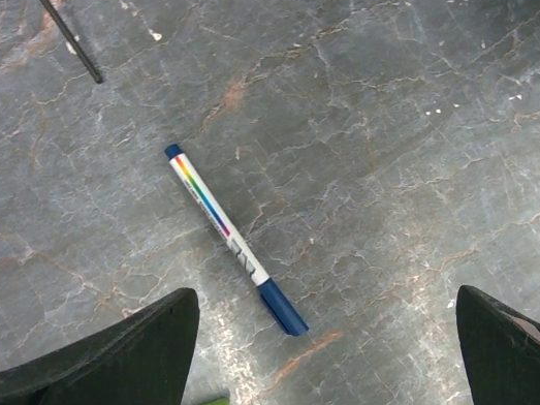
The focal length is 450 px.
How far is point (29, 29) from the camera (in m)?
0.257
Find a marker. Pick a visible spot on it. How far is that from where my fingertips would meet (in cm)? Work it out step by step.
Where the fingertips would meet: at (325, 298), depth: about 14.9 cm
Marker: at (280, 307), depth: about 28.3 cm
Forward = object depth - fingertip depth = 28.3 - 14.9 = 13.4 cm
Right of the fingertips: about -3.0 cm
Down from the fingertips: about 2.2 cm
Total distance = sqrt(forward^2 + right^2 + down^2) = sqrt(13.4^2 + (-3.0)^2 + 2.2^2) = 13.9 cm
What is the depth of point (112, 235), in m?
0.272
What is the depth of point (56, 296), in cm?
26.9
